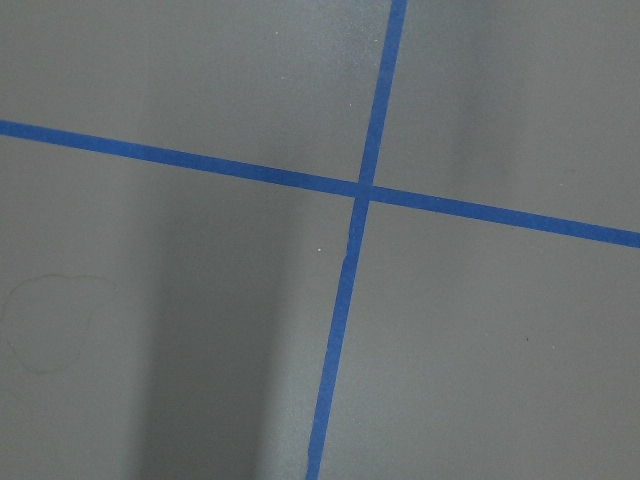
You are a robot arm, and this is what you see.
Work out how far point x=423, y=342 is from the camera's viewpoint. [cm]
31.8
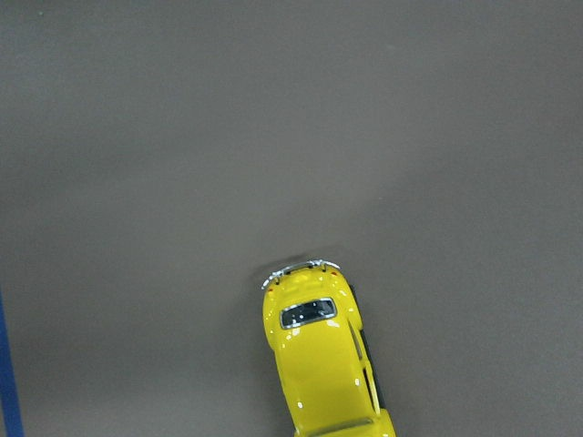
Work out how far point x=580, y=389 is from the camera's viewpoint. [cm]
20.4
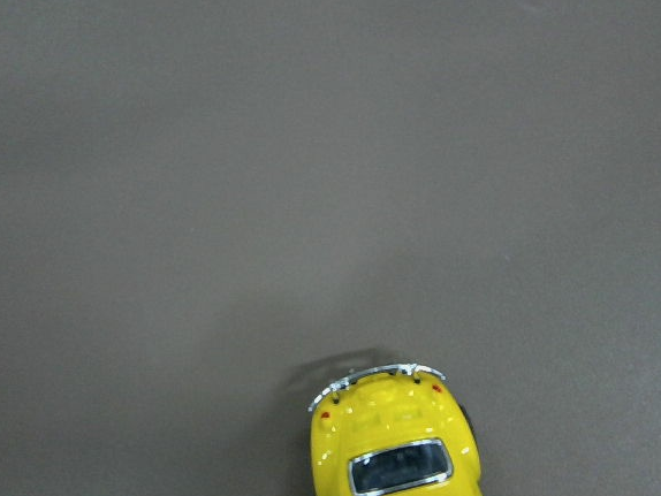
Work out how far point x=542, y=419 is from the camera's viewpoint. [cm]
16.7
